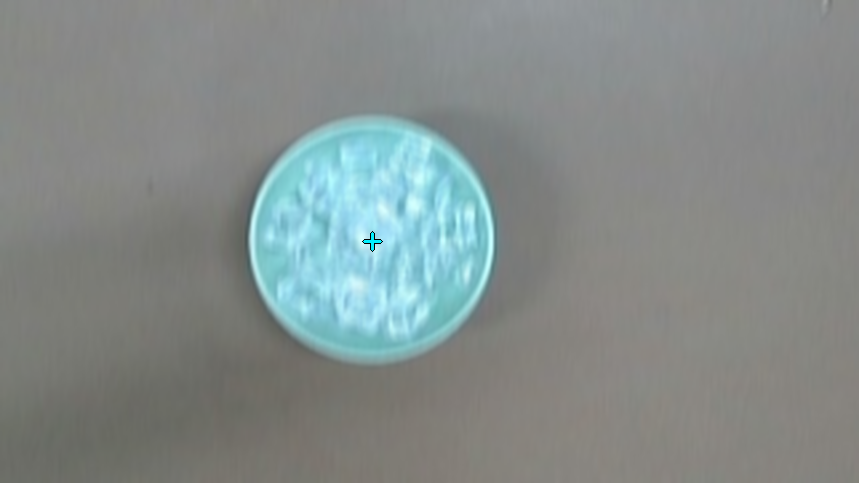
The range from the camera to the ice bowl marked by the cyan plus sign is 58.2 cm.
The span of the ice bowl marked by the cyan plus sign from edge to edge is 13.5 cm.
